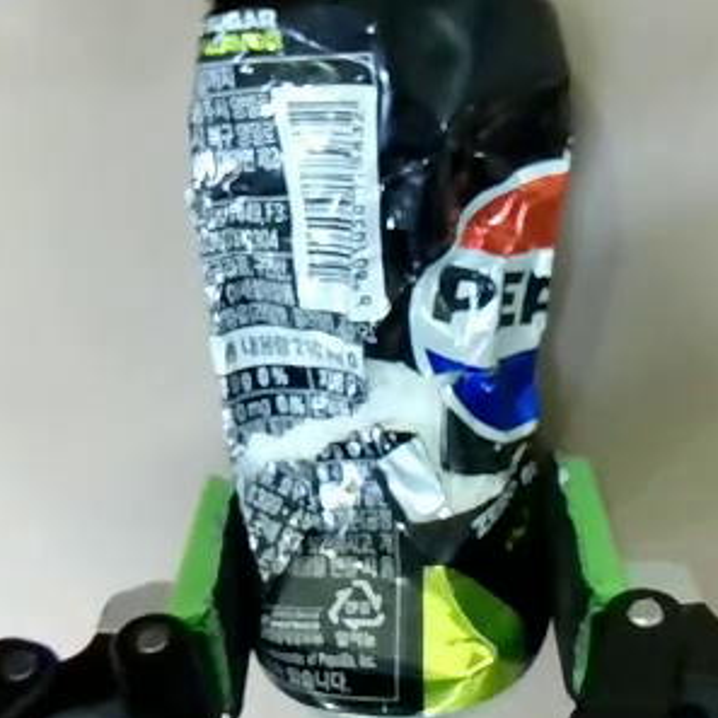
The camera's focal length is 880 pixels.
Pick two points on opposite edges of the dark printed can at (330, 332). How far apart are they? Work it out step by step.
Physical size ≈ 4.9 cm
Edges: (213, 332), (542, 332)
Apparent size = 542 − 213 = 329 px
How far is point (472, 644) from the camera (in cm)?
12.3
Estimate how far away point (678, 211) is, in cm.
14.2
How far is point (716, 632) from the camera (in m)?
0.10
